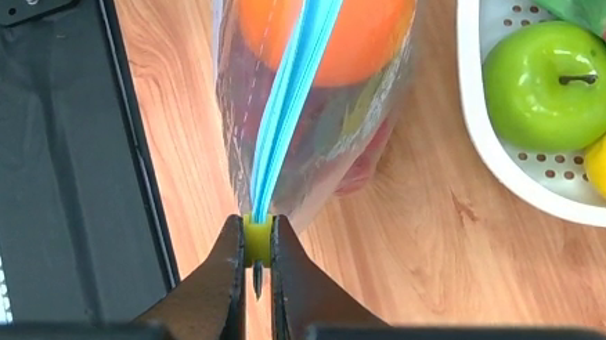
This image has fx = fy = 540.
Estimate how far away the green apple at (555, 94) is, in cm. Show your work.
True span: about 7.5 cm
Edges: (555, 21), (555, 151)
Span in pixels = 151 - 21 = 130 px
Distance from the camera = focal length * true span / span in pixels = 540 * 7.5 / 130 = 31.2 cm
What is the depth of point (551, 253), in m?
0.352
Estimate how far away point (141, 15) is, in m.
0.423
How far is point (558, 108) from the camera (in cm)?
29.9
